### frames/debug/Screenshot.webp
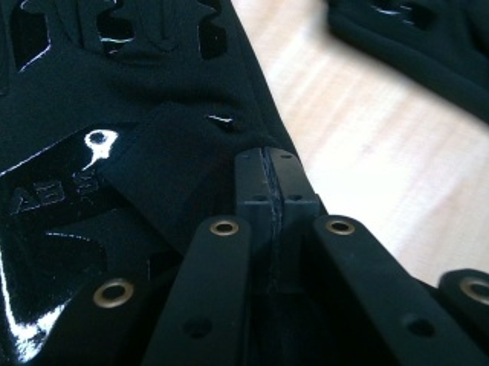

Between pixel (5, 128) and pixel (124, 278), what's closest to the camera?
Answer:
pixel (124, 278)
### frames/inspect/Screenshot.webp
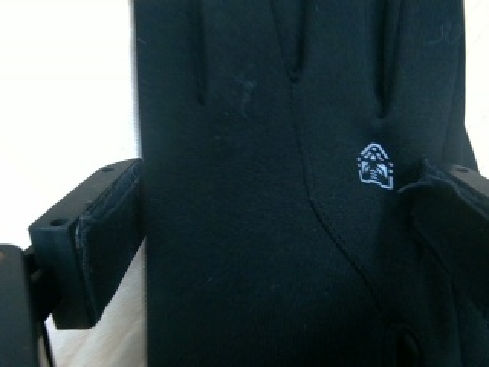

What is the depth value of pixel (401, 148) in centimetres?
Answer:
10.0
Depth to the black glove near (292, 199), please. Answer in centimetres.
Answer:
9.7
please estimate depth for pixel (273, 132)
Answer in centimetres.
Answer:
10.2
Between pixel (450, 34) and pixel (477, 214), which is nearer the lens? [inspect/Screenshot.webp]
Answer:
pixel (477, 214)
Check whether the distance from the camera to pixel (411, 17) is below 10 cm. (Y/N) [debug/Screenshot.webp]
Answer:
N
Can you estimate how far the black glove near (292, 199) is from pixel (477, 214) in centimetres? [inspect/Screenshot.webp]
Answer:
4.6
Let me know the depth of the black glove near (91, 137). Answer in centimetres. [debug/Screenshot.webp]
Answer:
9.4
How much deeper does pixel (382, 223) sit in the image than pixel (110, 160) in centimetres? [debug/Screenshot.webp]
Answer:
2.6
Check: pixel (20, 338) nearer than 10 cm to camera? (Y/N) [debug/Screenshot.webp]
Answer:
Y
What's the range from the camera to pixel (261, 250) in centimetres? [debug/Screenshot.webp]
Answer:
8.3
